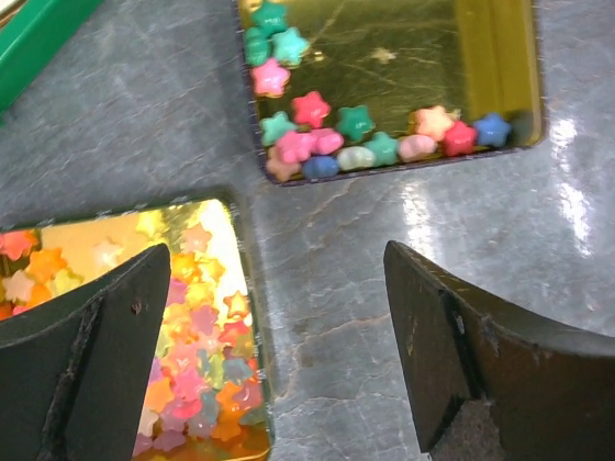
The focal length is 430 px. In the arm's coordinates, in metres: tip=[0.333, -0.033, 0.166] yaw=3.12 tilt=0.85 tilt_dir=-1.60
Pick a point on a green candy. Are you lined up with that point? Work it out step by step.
Green candy: pixel (257, 48)
Going straight down, the gripper lands at: (278, 218)
Error right in the image ≈ -0.012 m
Error up in the image ≈ 0.110 m
Image right, in the arm's axes = (cos(yaw), sin(yaw)) = (cos(3.12), sin(3.12)) = (-1.000, 0.022)
Image up, in the arm's axes = (-sin(yaw), cos(yaw)) = (-0.022, -1.000)
Move = error right · image right + error up · image up = -0.012 · (-1.000, 0.022) + 0.110 · (-0.022, -1.000) = (0.010, -0.110) m
New position = tip + move = (0.333, -0.033) + (0.010, -0.110) = (0.343, -0.143) m
Distance to move = √(0.010² + (-0.110)²) = 0.110 m
Lined up (within 0.02 m)? 0.110 ≥ 0.02, so no
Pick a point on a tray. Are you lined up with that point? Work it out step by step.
Tray: pixel (413, 22)
Going straight down, the gripper lands at: (278, 218)
Error right in the image ≈ 0.093 m
Error up in the image ≈ 0.134 m
Image right, in the arm's axes = (cos(yaw), sin(yaw)) = (cos(3.12), sin(3.12)) = (-1.000, 0.022)
Image up, in the arm's axes = (-sin(yaw), cos(yaw)) = (-0.022, -1.000)
Move = error right · image right + error up · image up = 0.093 · (-1.000, 0.022) + 0.134 · (-0.022, -1.000) = (-0.096, -0.132) m
New position = tip + move = (0.333, -0.033) + (-0.096, -0.132) = (0.237, -0.165) m
Distance to move = √((-0.096)² + (-0.132)²) = 0.163 m
Lined up (within 0.02 m)? 0.163 ≥ 0.02, so no
